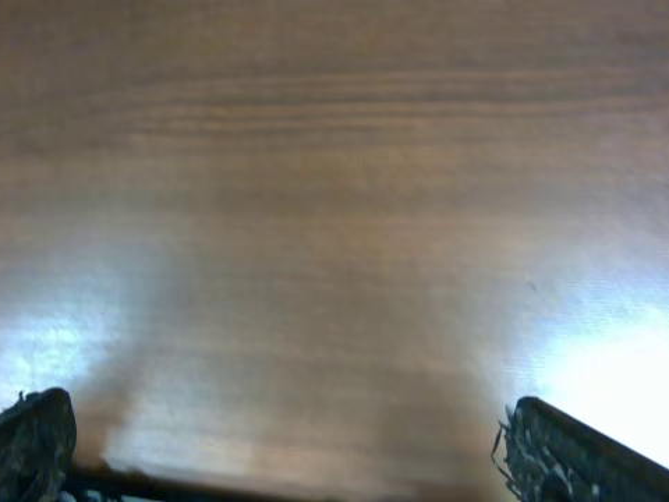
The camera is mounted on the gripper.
Between the surface at (317, 134) and the surface at (198, 442), how far is it? (in centimetres) 29.2 centimetres
Who is nearer to the camera, the surface at (91, 331) or the surface at (317, 134)? The surface at (317, 134)
What's the camera depth reading for the surface at (141, 421)? (in centimetres) 40.7 centimetres
which is nearer, the surface at (198, 442) or the surface at (540, 445) The surface at (540, 445)
Determine the distance from the surface at (141, 421) to the surface at (91, 331). (in centimetres) 9.7 centimetres
What's the depth to the surface at (275, 60)? (in centimetres) 30.9 centimetres
How far off is the surface at (183, 57) from whoever took this picture? (in centimetres) 31.9 centimetres
